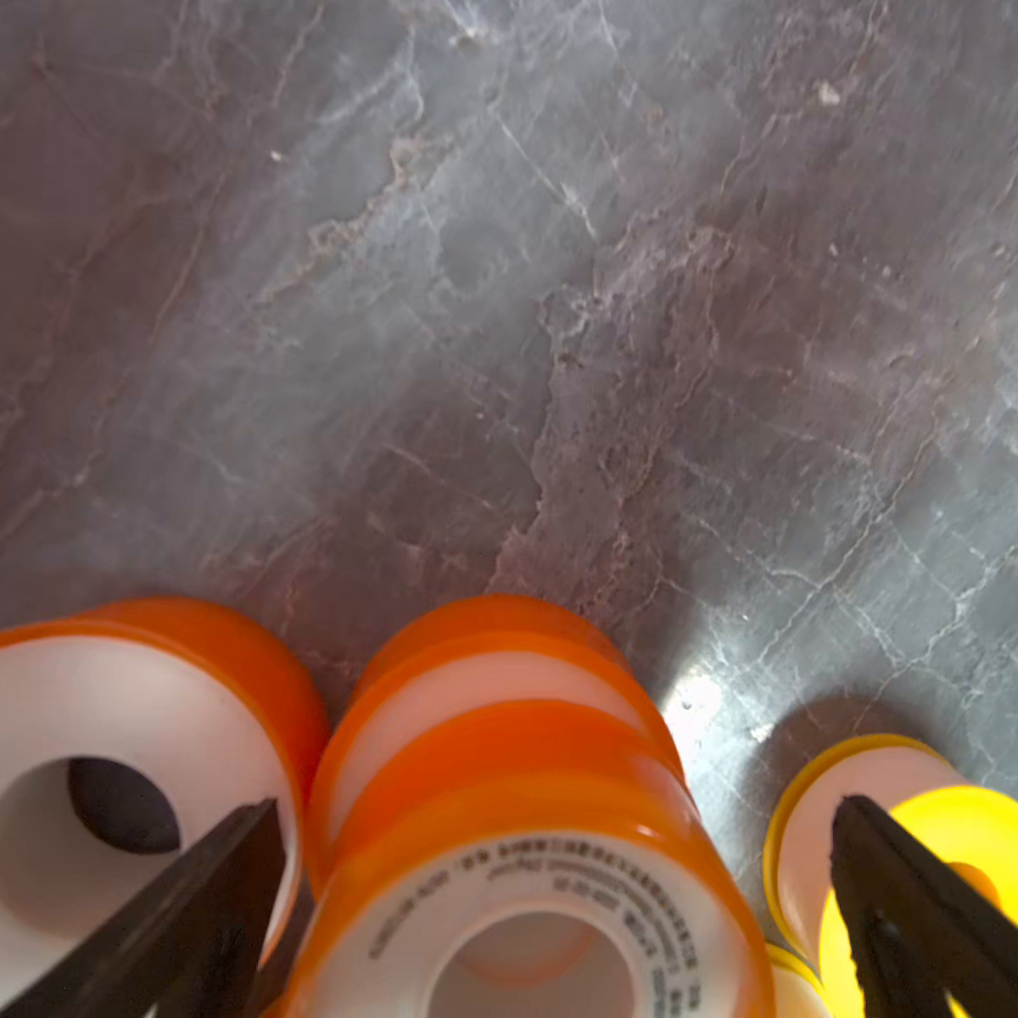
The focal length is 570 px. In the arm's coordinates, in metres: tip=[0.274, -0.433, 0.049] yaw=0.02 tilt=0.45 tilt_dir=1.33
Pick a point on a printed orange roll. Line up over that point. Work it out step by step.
Printed orange roll: pixel (520, 891)
Where the gripper would land: (553, 828)
Error right in the picture: about -0.007 m
Error up in the picture: about 0.004 m
Picture right, in the arm's axes = (cos(yaw), sin(yaw)) = (cos(0.02), sin(0.02)) = (1.000, 0.020)
Picture up, in the arm's axes = (-sin(yaw), cos(yaw)) = (-0.020, 1.000)
Move = error right * picture right + error up * picture up = -0.007 * (1.000, 0.020) + 0.004 * (-0.020, 1.000) = (-0.007, 0.004) m
New position = tip + move = (0.274, -0.433) + (-0.007, 0.004) = (0.267, -0.429) m
Distance to move = sqrt((-0.007)^2 + 0.004^2) = 0.008 m
Already lined up (within 0.02 m)? 0.008 < 0.02, so yes
